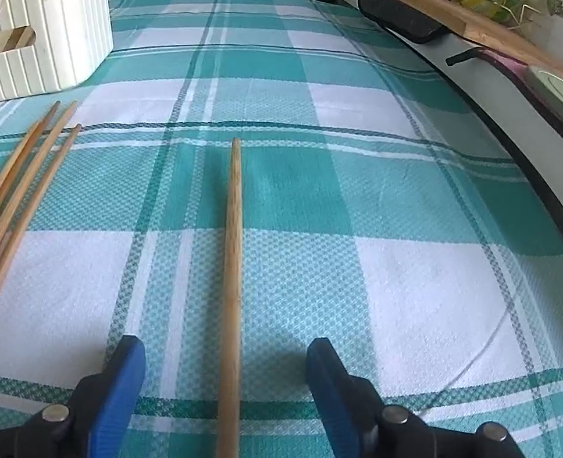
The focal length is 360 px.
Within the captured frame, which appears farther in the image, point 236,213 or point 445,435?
point 236,213

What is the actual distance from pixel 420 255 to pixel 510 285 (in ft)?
0.19

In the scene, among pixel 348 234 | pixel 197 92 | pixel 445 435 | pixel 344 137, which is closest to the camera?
pixel 445 435

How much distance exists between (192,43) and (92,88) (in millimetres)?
133

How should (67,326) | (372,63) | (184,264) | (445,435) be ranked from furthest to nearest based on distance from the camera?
(372,63) > (184,264) > (67,326) > (445,435)

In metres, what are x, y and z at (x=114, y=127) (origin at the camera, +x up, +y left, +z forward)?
(0.069, 0.108, 0.211)

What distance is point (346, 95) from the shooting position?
0.28 m

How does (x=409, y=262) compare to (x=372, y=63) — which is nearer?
(x=409, y=262)

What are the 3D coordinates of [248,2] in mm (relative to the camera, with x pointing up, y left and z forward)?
(387, 40, 521)

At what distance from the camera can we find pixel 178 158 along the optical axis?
19.3 cm

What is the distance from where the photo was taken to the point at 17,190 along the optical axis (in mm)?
157

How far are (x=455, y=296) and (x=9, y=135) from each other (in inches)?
11.80

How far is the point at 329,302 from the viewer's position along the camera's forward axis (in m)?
0.14

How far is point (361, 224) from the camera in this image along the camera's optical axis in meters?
0.17

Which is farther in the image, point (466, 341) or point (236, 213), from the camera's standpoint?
point (236, 213)

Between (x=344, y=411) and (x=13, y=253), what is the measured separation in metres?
0.15

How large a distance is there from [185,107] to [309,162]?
0.327ft

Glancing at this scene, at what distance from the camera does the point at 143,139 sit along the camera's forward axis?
0.20m

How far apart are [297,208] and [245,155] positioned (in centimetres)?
5.0

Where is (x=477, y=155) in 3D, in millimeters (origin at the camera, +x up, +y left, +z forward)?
(59, -158, 250)

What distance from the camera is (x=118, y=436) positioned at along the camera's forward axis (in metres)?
0.07

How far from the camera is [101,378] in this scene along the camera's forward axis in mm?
80

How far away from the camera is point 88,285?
0.13m
